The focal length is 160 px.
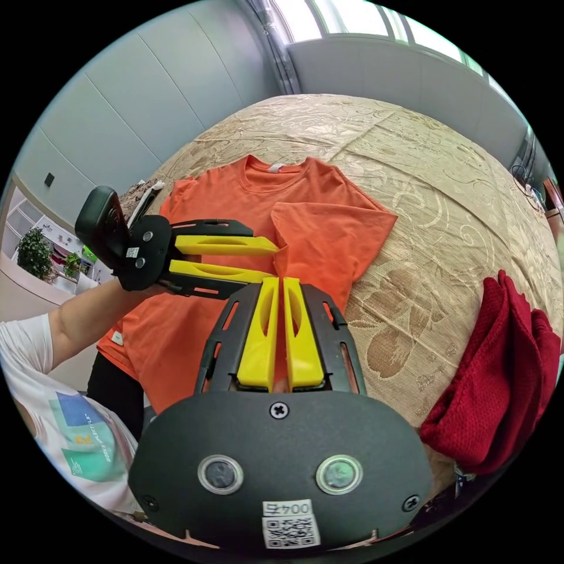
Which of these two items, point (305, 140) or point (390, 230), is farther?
point (305, 140)

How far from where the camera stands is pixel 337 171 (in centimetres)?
32.0

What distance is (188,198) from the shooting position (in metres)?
0.47

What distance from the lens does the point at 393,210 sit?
0.28 m

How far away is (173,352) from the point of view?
0.32 m

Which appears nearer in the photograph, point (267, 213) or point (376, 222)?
point (376, 222)

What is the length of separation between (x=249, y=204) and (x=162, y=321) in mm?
373

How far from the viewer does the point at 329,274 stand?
0.879 feet

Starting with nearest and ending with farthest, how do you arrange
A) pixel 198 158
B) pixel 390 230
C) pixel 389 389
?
pixel 389 389 → pixel 390 230 → pixel 198 158

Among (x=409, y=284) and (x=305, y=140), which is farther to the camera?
(x=305, y=140)

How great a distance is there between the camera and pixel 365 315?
24.5 centimetres

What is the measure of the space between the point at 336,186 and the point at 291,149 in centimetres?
26.9

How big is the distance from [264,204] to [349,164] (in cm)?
26.0

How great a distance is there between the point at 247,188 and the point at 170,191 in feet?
1.60

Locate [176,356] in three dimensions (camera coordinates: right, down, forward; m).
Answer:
(-0.242, 0.158, 0.309)

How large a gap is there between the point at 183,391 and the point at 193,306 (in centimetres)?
19.3

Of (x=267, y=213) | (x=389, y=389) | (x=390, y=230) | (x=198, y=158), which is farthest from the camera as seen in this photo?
(x=198, y=158)

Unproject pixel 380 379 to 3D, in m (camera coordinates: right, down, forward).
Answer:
(0.151, 0.142, 0.206)

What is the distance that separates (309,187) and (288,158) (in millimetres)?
185

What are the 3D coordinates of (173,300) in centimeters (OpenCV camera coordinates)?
(-28.0, 3.4, 36.5)

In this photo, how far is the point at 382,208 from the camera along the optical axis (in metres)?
0.28

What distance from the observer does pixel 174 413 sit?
0.133ft

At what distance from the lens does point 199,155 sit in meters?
0.64
